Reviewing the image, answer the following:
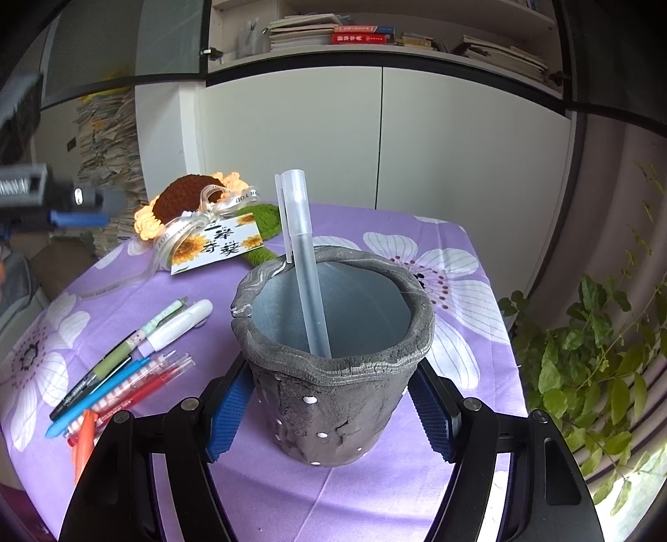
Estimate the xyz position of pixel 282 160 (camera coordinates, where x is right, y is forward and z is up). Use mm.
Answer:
(-128, 615, 328)

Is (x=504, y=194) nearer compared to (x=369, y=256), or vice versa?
(x=369, y=256)

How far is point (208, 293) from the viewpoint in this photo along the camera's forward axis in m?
0.245

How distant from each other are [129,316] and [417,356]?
0.905ft

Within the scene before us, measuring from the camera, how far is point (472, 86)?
15.40 inches

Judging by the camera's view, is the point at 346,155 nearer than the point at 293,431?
No

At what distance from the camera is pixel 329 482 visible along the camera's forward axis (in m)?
0.111

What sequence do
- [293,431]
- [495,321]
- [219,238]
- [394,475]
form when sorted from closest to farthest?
1. [293,431]
2. [394,475]
3. [495,321]
4. [219,238]

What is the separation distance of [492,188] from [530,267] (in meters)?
0.283

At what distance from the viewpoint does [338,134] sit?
0.546m

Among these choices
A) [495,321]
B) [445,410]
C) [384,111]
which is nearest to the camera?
[445,410]

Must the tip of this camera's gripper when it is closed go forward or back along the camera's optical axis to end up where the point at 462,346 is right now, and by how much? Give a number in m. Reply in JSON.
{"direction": "forward", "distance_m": 0.062}

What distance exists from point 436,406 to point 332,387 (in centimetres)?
4.0

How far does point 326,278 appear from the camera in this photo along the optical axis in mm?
112

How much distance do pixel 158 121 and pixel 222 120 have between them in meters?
0.222

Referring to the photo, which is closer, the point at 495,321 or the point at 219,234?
the point at 495,321

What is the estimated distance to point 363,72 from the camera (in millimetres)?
439

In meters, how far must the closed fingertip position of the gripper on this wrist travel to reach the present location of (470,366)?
0.119

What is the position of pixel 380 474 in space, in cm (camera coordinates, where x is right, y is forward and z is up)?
(2.8, 11.4, -10.6)

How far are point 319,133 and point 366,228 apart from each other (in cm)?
35.0

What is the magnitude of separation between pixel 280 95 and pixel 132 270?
528 millimetres

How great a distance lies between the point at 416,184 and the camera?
1.892 feet

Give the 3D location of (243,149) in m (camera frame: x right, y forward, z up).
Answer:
(-0.242, 0.614, 0.378)

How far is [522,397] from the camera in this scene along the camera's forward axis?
0.142 metres

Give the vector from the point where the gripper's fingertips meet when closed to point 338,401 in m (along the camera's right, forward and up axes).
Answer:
(0.001, -0.059, 0.002)

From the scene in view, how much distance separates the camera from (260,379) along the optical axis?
0.253 feet

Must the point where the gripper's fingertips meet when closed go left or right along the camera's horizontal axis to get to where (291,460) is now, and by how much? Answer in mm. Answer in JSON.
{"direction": "left", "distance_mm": 24}
